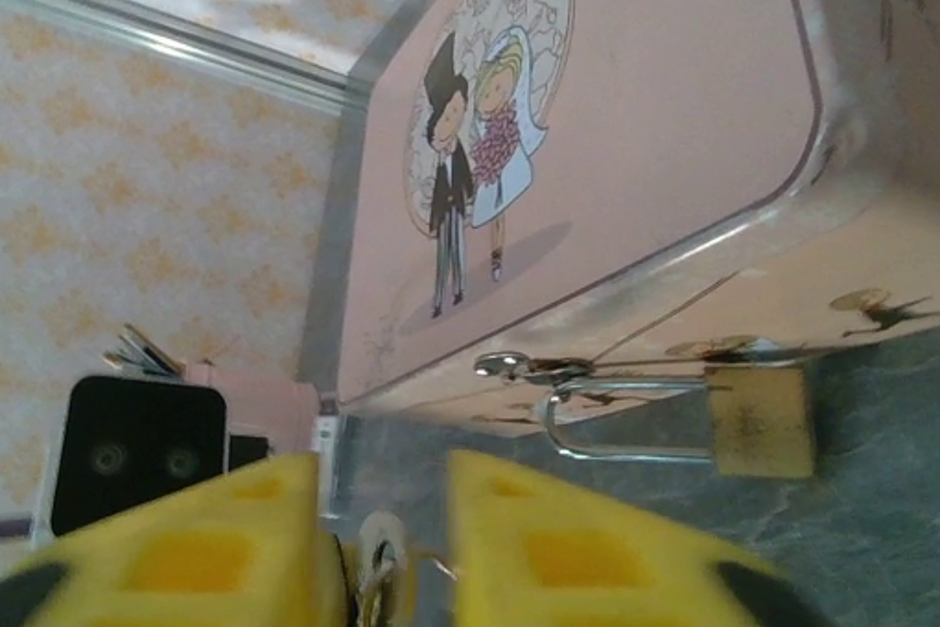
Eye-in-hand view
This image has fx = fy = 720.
### If the picture stays fixed, which way must the frame move to put the pink picture tin at <618, 111> in the centre, left or right?
right

### Which side of the gripper, from the camera's view, would a correct description put the tiny brass padlock at <760, 421> on, left or right?
right

